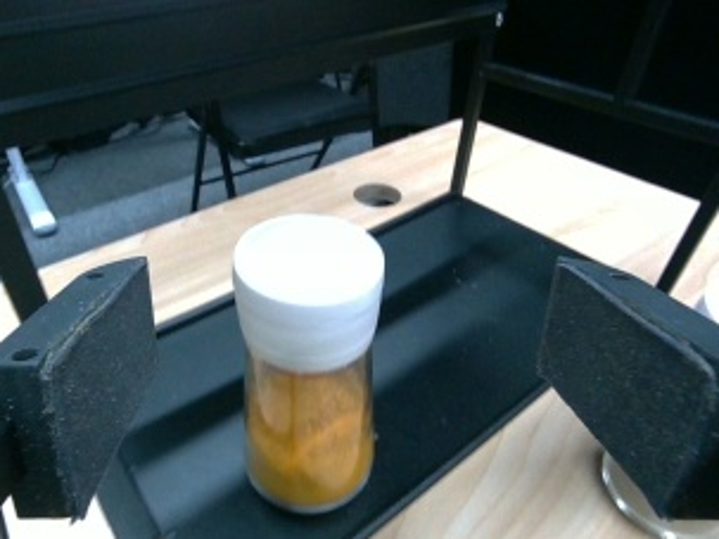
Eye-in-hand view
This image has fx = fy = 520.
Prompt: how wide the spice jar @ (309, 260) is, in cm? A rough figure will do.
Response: 5 cm wide.

